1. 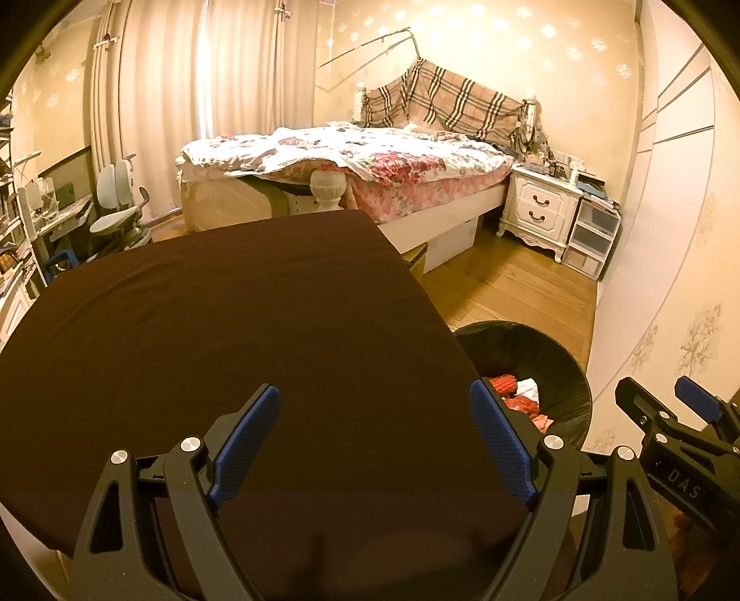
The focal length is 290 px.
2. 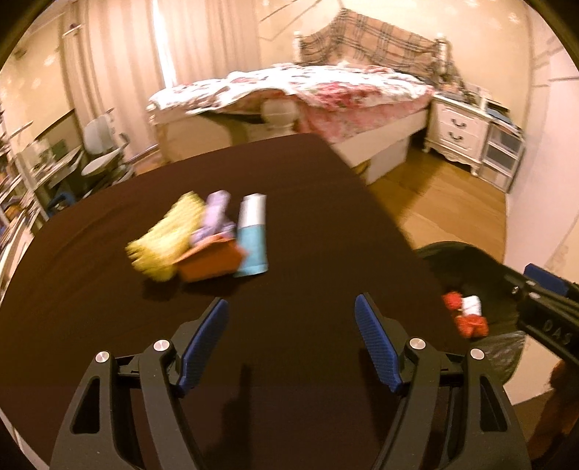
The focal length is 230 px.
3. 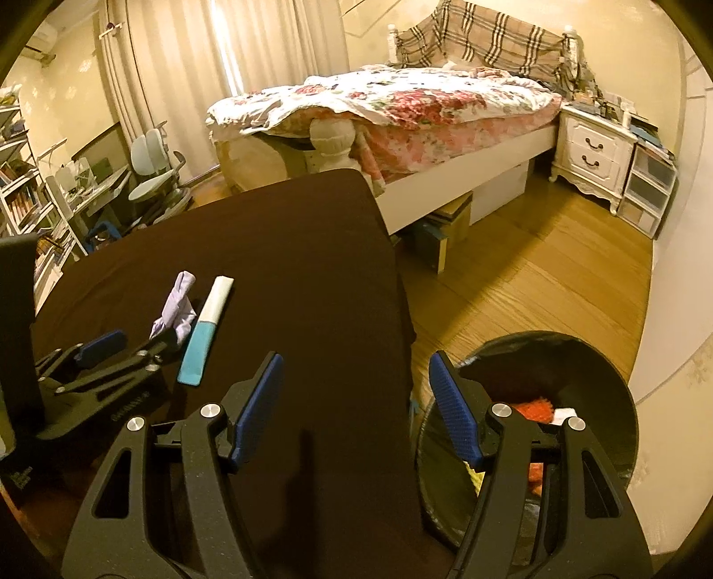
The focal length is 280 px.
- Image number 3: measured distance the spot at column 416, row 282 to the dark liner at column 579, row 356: 733 millimetres.
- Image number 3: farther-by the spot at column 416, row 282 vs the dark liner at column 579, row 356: 723 millimetres.
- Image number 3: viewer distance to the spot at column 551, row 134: 1145 millimetres.
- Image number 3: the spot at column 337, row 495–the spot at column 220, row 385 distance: 101 millimetres.
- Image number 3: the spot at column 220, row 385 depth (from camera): 154 millimetres.
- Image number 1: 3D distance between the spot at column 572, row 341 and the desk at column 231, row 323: 1361 millimetres.
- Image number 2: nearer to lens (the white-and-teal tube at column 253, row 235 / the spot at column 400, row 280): The spot at column 400, row 280.
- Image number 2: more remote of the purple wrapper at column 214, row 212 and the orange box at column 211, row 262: The purple wrapper.
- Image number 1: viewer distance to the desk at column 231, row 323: 257 millimetres.
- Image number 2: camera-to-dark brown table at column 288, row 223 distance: 212 millimetres.
